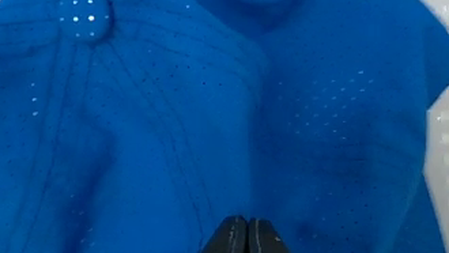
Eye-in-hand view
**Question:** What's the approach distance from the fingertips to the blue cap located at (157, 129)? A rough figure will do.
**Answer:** About 2cm

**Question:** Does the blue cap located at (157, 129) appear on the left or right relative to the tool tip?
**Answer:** Left

